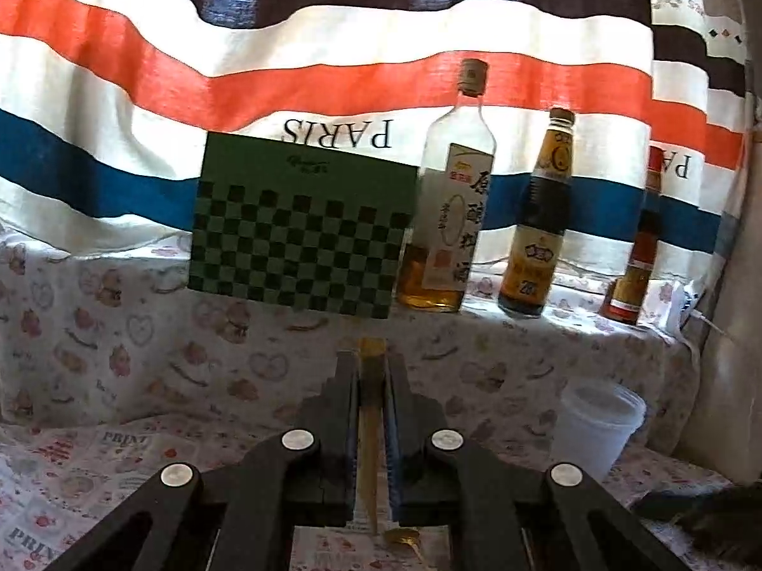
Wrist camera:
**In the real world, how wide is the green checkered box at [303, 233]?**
roughly 17.4 cm

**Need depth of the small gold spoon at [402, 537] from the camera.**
roughly 24.7 cm

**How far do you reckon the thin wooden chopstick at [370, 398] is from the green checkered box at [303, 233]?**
roughly 21.8 cm

